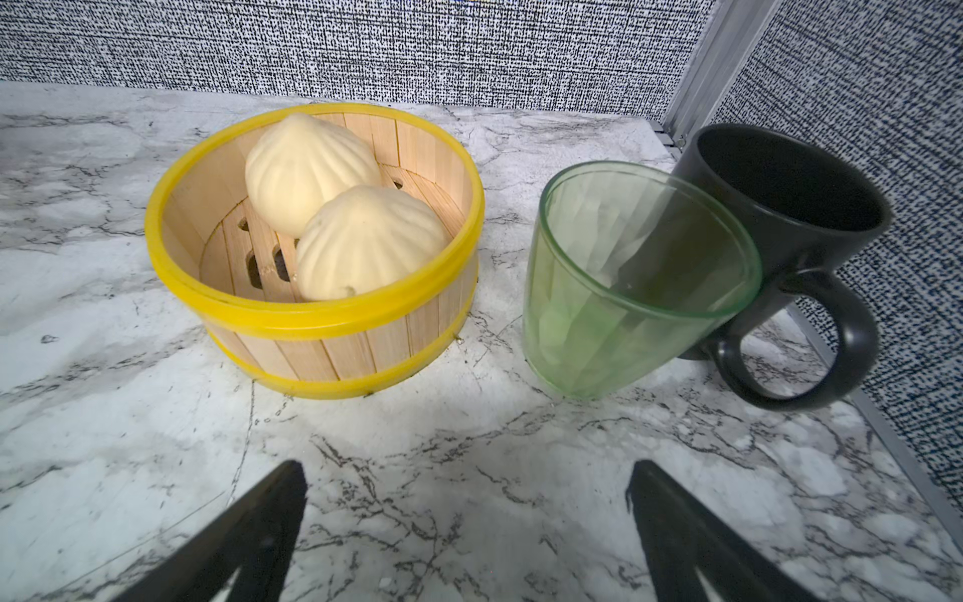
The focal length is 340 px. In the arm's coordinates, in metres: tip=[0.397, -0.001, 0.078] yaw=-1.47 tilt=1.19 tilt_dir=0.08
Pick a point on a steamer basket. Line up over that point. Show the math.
Steamer basket: pixel (312, 319)
Spot straight below the gripper: (460, 530)
Error right in the image ≈ -0.064 m
Error up in the image ≈ 0.054 m
Image right, in the arm's axes = (cos(yaw), sin(yaw)) = (cos(-1.47), sin(-1.47)) = (0.101, -0.995)
Image up, in the arm's axes = (-sin(yaw), cos(yaw)) = (0.995, 0.101)
Move = error right · image right + error up · image up = -0.064 · (0.101, -0.995) + 0.054 · (0.995, 0.101) = (0.047, 0.069) m
New position = tip + move = (0.397, -0.001) + (0.047, 0.069) = (0.444, 0.068) m
Length of the move = √(0.047² + 0.069²) = 0.083 m
Lined up before moving (within 0.02 m)? 0.083 ≥ 0.02, so no
